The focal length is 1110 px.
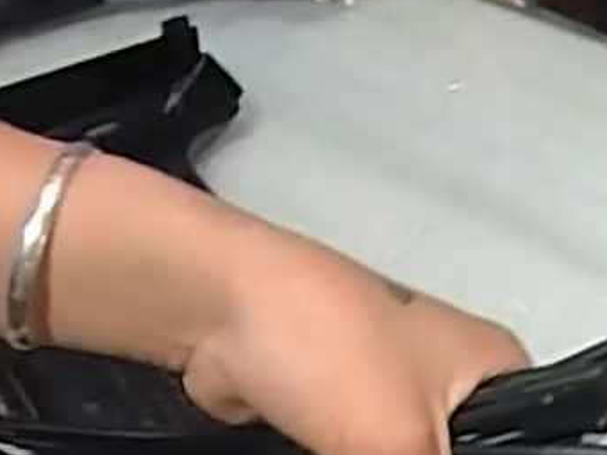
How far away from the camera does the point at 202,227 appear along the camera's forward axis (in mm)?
275

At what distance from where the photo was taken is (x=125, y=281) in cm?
28.1

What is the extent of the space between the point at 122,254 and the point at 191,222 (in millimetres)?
20

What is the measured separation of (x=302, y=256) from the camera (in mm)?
279

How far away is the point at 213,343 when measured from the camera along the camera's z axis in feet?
0.923

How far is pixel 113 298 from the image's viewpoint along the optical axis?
285 millimetres

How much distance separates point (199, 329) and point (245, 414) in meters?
0.029

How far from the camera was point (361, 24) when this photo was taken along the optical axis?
0.701 meters

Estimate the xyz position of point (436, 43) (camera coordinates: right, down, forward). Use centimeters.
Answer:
(8.2, -11.3, 69.2)

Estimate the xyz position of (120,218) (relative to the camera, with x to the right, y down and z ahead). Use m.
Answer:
(-0.046, -0.002, 0.280)

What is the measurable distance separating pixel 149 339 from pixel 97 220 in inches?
1.34

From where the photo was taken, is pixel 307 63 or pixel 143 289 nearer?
pixel 143 289

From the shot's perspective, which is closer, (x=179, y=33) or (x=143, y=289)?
(x=143, y=289)

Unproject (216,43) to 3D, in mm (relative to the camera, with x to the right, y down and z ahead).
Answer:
(-49, -104, 637)

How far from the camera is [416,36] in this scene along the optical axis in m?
0.696

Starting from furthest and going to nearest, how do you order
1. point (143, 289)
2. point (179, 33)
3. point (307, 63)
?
1. point (307, 63)
2. point (179, 33)
3. point (143, 289)

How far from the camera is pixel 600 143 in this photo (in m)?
0.626

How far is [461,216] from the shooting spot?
58.8 centimetres

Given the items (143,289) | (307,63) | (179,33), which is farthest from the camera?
(307,63)

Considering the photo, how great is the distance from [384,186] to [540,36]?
0.178 meters

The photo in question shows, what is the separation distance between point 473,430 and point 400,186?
1.060 ft

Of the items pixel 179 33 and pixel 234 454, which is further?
pixel 179 33

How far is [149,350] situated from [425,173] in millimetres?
322
